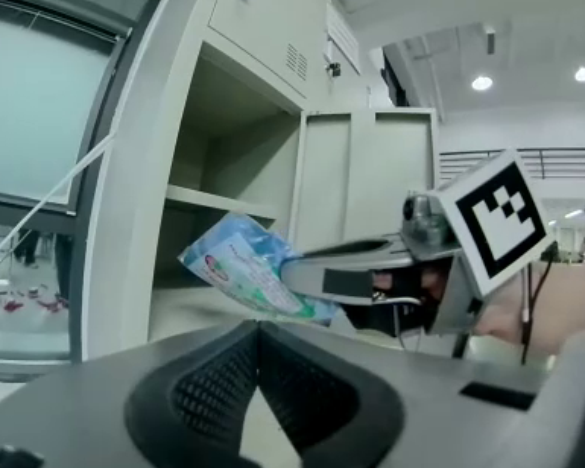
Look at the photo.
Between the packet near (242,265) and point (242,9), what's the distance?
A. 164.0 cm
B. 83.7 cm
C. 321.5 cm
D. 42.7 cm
D. 42.7 cm
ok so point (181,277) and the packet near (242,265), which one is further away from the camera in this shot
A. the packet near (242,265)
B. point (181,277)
B. point (181,277)
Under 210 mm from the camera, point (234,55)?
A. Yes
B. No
B. No
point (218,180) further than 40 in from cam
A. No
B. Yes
A. No
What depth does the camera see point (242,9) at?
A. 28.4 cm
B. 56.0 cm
A. 28.4 cm
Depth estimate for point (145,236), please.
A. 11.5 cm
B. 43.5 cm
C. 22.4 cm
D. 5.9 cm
C. 22.4 cm
